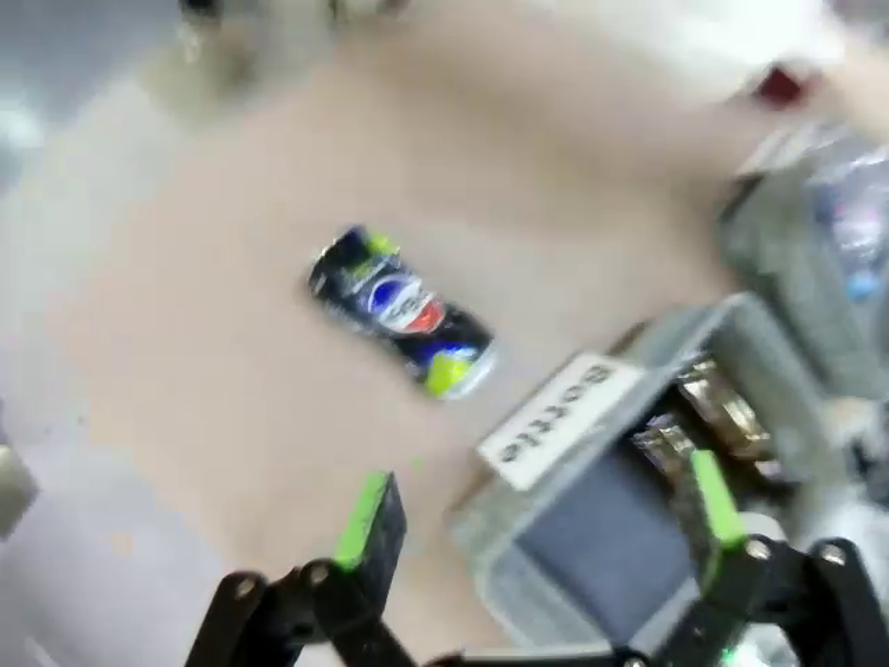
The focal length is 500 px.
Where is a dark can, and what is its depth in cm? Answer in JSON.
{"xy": [403, 309], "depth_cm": 32.0}
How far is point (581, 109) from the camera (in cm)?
40.9
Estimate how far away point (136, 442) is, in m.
0.332
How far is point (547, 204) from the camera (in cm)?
39.1
